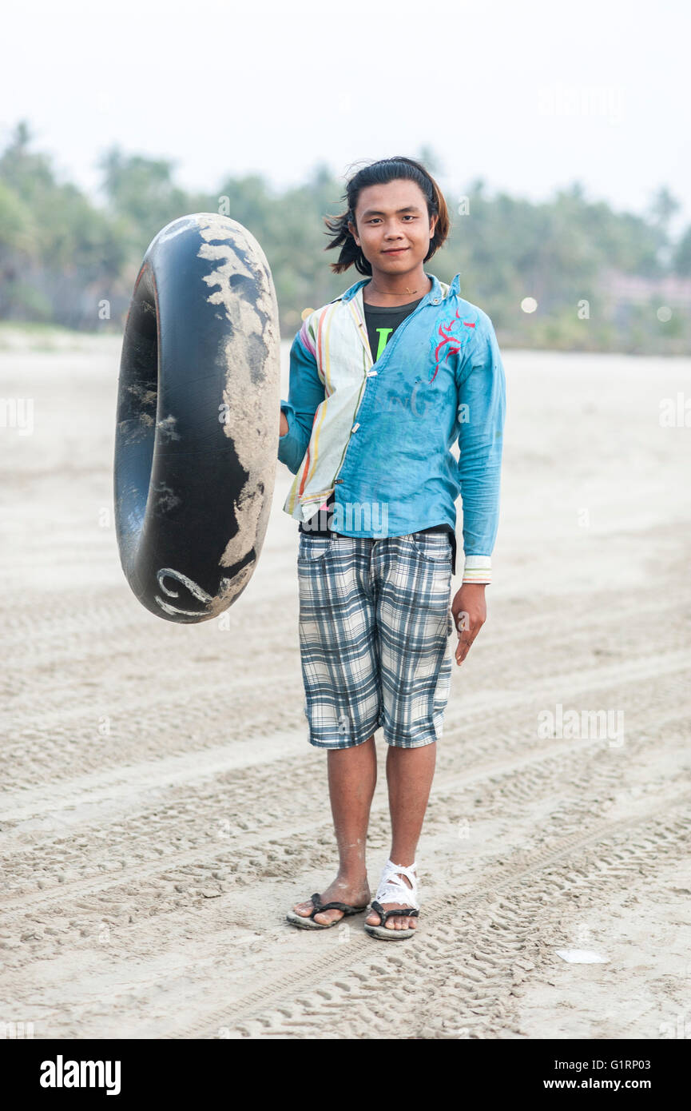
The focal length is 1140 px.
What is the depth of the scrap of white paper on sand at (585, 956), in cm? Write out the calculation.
Edge pixels: (557, 956), (606, 956)
Actual span ≈ 12.3 cm
Apparent span = 606 - 557 = 49 px
Depth = focal length * actual span / apparent span = 1140 * 12.3 / 49 = 286.2 cm
